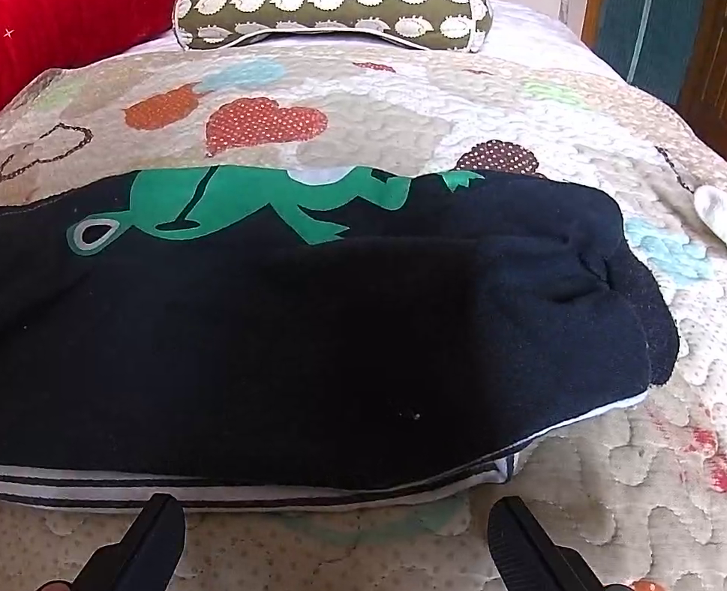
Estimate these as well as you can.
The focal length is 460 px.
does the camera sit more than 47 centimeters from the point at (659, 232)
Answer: no
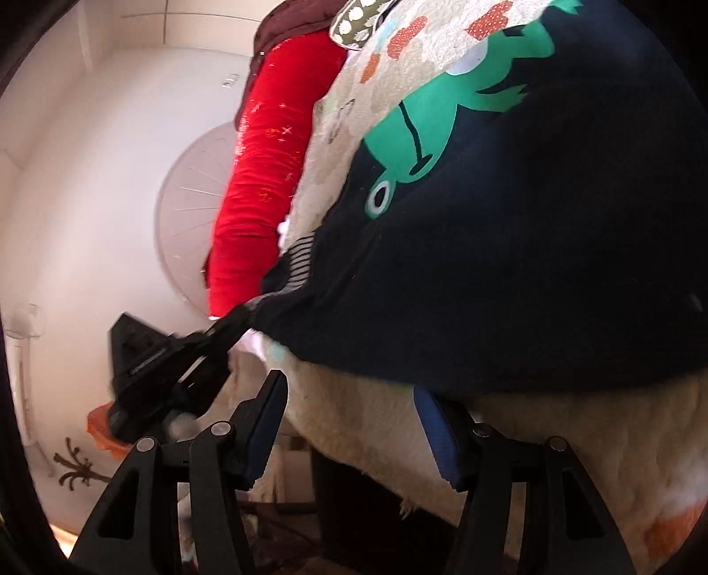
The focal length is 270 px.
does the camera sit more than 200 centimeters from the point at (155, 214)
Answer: no
